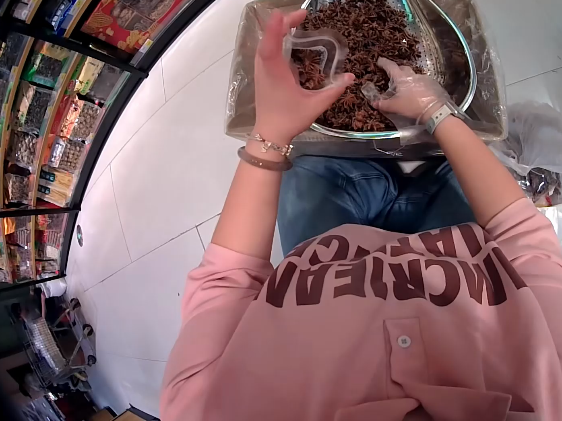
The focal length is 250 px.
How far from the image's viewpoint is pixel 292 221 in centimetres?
53.2

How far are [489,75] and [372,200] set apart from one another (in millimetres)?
379

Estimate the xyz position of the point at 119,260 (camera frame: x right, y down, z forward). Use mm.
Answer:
(-938, 287, 1185)

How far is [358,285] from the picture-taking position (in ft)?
0.667

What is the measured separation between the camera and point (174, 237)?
3.268 feet

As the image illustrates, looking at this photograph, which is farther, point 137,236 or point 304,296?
point 137,236

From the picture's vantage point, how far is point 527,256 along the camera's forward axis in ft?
0.500

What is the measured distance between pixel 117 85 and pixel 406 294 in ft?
4.706

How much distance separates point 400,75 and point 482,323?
34.7cm

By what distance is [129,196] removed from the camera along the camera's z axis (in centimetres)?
111.9

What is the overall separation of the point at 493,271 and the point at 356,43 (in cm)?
42.8

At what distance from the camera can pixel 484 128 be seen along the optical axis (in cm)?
31.8

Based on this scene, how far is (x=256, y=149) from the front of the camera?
0.262 m

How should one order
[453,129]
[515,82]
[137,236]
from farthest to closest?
[137,236] → [515,82] → [453,129]

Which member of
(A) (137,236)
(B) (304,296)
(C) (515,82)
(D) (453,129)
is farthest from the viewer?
(A) (137,236)

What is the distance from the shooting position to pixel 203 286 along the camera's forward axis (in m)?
0.267

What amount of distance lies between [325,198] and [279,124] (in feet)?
0.970

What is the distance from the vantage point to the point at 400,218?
21.16 inches

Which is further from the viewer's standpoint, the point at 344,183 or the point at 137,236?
the point at 137,236

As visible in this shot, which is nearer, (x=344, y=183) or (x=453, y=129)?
(x=453, y=129)

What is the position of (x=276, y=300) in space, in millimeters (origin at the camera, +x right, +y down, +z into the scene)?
(-6, 83, 221)

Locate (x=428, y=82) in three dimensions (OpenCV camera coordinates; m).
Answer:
(0.215, -0.197, 0.290)

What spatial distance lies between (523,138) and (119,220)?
5.632 ft
